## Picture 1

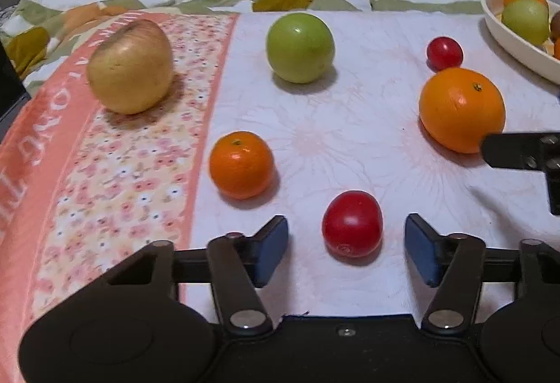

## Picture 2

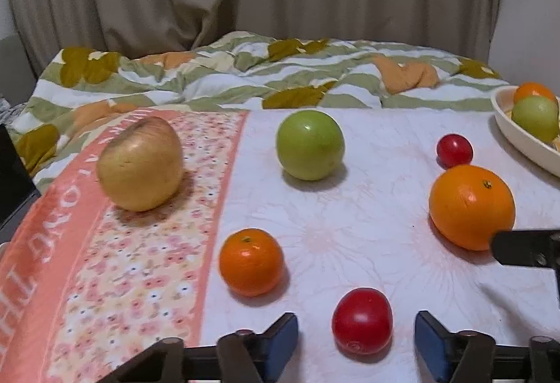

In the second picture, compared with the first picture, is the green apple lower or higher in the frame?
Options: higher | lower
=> lower
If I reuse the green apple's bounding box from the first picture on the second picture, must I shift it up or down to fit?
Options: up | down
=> down
